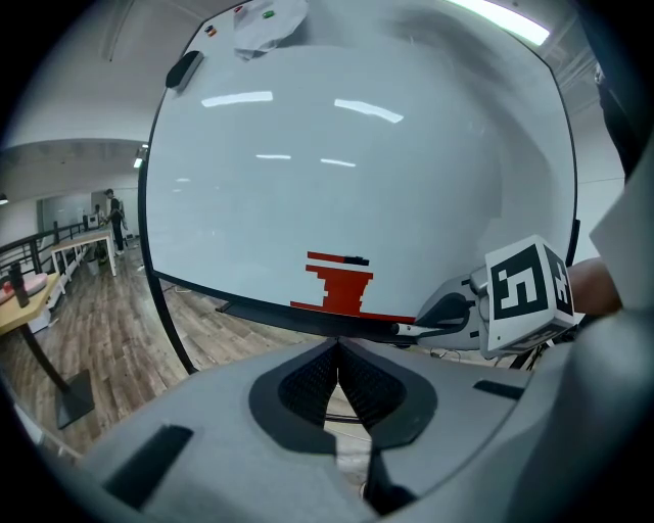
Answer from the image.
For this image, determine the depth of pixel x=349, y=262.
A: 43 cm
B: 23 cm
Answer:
B
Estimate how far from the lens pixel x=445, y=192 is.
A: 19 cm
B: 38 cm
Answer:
A
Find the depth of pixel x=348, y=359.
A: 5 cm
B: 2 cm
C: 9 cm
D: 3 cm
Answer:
C
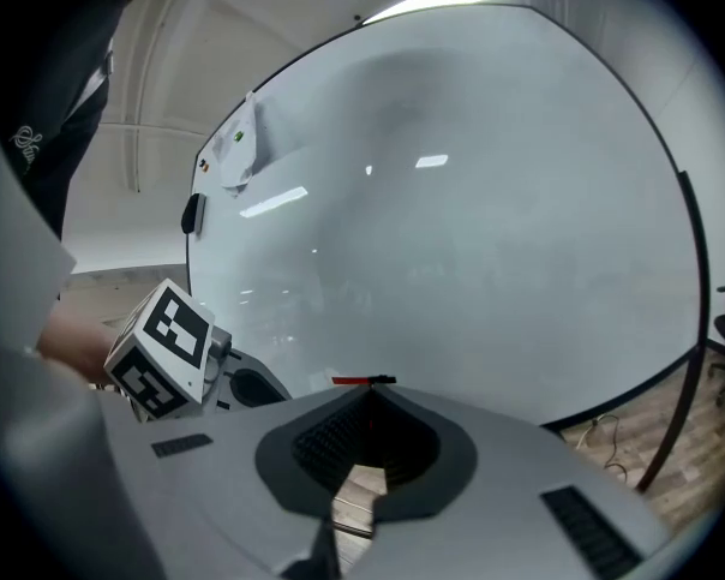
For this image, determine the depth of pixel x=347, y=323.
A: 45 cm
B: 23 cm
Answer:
B
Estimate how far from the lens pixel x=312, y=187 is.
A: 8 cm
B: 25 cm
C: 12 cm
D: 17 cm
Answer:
B
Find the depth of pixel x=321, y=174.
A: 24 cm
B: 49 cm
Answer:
A
